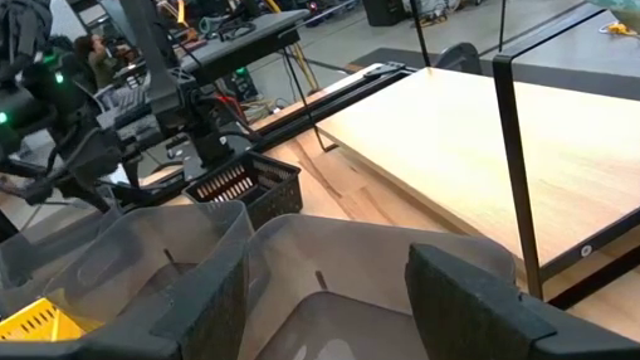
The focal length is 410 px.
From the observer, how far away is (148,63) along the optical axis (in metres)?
0.55

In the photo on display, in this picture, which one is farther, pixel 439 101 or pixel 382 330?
pixel 439 101

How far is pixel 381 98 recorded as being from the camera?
608 millimetres

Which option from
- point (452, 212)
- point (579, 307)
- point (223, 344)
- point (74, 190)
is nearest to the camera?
point (223, 344)

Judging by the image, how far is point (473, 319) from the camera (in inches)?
2.99

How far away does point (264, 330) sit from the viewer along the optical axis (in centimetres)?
33.5

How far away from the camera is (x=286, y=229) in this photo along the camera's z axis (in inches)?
13.08

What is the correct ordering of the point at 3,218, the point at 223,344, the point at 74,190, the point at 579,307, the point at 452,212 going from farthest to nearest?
1. the point at 3,218
2. the point at 74,190
3. the point at 452,212
4. the point at 579,307
5. the point at 223,344

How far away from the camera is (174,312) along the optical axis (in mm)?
64

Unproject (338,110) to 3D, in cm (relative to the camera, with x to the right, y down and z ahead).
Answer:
(3.2, -12.4, 73.2)

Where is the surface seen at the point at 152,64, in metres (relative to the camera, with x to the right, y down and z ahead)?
(-0.232, -0.159, 0.549)

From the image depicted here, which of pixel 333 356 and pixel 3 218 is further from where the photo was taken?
pixel 3 218

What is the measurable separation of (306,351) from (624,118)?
0.33m

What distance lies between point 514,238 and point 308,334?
0.17 meters

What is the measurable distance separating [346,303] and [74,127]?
0.36 metres

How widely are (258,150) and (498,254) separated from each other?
1.694 feet

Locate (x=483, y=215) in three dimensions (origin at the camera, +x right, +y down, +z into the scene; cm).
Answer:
(12.3, 2.7, 31.7)

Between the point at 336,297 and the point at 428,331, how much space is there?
266 mm

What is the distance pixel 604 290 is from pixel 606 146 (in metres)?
0.12

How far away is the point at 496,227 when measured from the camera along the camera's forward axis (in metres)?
0.30

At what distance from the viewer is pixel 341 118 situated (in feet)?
1.94

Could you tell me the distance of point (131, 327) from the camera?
0.06 meters

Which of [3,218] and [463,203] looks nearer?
[463,203]
